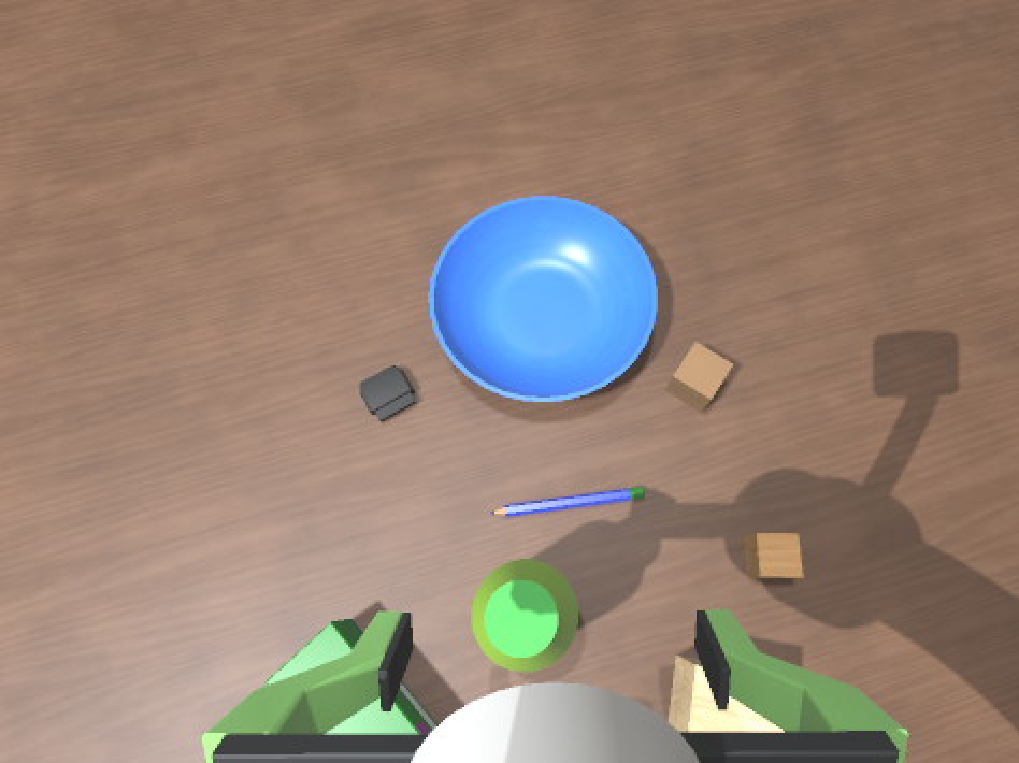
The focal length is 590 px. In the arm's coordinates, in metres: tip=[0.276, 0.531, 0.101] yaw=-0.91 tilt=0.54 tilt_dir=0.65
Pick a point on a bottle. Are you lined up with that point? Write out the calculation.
Bottle: at (525, 615)
Going straight down, the gripper lands at: (552, 617)
Error right in the picture ≈ -0.011 m
Error up in the picture ≈ 0.001 m
Picture right, in the arm's axes = (cos(yaw), sin(yaw)) = (cos(-0.91), sin(-0.91)) = (0.614, -0.790)
Picture up, in the arm's axes = (-sin(yaw), cos(yaw)) = (0.790, 0.614)
Move = error right × picture right + error up × picture up = -0.011 × (0.614, -0.790) + 0.001 × (0.790, 0.614) = (-0.006, 0.009) m
Target = tip + move = (0.276, 0.531) + (-0.006, 0.009) = (0.270, 0.540) m
Length of the move = √((-0.006)² + 0.009²) = 0.011 m
Lined up (within 0.02 m)? 0.011 < 0.02, so yes
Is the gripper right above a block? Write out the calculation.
Block: at (772, 555)
Going straight down, the gripper lands at: (552, 617)
Error right in the picture ≈ 0.129 m
Error up in the picture ≈ 0.029 m
Picture right, in the arm's axes = (cos(yaw), sin(yaw)) = (cos(-0.91), sin(-0.91)) = (0.614, -0.790)
Picture up, in the arm's axes = (-sin(yaw), cos(yaw)) = (0.790, 0.614)
Move = error right × picture right + error up × picture up = 0.129 × (0.614, -0.790) + 0.029 × (0.790, 0.614) = (0.102, -0.084) m
Target = tip + move = (0.276, 0.531) + (0.102, -0.084) = (0.378, 0.447) m
Length of the move = √(0.102² + (-0.084)²) = 0.132 m
Lined up (within 0.02 m)? 0.132 ≥ 0.02, so no
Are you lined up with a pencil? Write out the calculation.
Pencil: at (570, 501)
Going straight down, the gripper lands at: (552, 617)
Error right in the picture ≈ 0.013 m
Error up in the picture ≈ 0.064 m
Picture right, in the arm's axes = (cos(yaw), sin(yaw)) = (cos(-0.91), sin(-0.91)) = (0.614, -0.790)
Picture up, in the arm's axes = (-sin(yaw), cos(yaw)) = (0.790, 0.614)
Move = error right × picture right + error up × picture up = 0.013 × (0.614, -0.790) + 0.064 × (0.790, 0.614) = (0.059, 0.029) m
Target = tip + move = (0.276, 0.531) + (0.059, 0.029) = (0.335, 0.560) m
Length of the move = √(0.059² + 0.029²) = 0.066 m
Lined up (within 0.02 m)? 0.066 ≥ 0.02, so no
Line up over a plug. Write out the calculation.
Plug: at (388, 392)
Going straight down, the gripper lands at: (552, 617)
Error right in the picture ≈ -0.107 m
Error up in the picture ≈ 0.136 m
Picture right, in the arm's axes = (cos(yaw), sin(yaw)) = (cos(-0.91), sin(-0.91)) = (0.614, -0.790)
Picture up, in the arm's axes = (-sin(yaw), cos(yaw)) = (0.790, 0.614)
Move = error right × picture right + error up × picture up = -0.107 × (0.614, -0.790) + 0.136 × (0.790, 0.614) = (0.042, 0.168) m
Target = tip + move = (0.276, 0.531) + (0.042, 0.168) = (0.318, 0.699) m
Length of the move = √(0.042² + 0.168²) = 0.173 m
Lined up before moving (within 0.02 m)? 0.173 ≥ 0.02, so no
